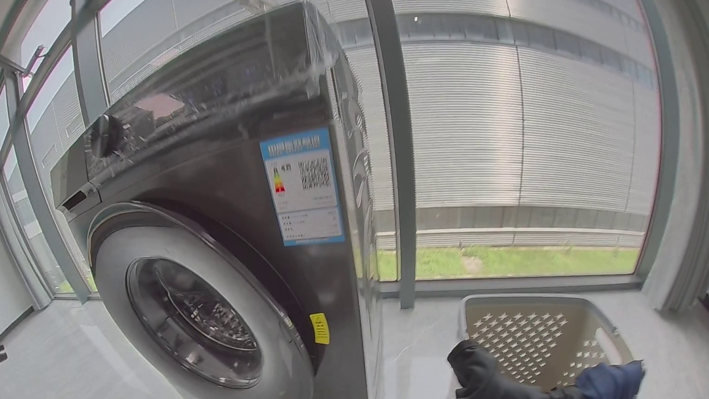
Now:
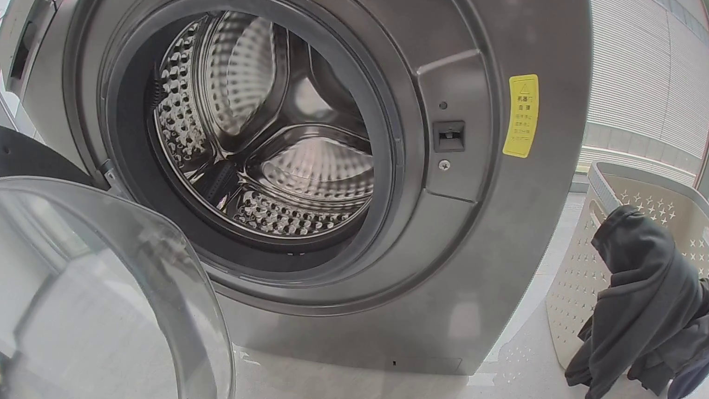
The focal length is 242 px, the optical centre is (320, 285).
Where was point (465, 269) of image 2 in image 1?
[322, 387]
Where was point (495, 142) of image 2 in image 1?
[312, 336]
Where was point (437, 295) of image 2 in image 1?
[313, 398]
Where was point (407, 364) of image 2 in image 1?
out of view
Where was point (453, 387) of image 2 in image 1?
out of view
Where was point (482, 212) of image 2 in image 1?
[318, 363]
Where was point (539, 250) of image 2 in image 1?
[360, 381]
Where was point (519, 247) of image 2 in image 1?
[347, 379]
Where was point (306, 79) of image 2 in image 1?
hidden
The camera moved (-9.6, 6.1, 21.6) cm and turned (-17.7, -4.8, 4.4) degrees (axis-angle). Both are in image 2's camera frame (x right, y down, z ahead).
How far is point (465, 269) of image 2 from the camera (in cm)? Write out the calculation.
Match in image 1: (322, 387)
Lens distortion: too large to triangulate
Estimated depth: about 21.7 cm
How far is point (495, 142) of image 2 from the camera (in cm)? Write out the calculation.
Match in image 1: (312, 336)
Lens distortion: too large to triangulate
Estimated depth: about 12.3 cm
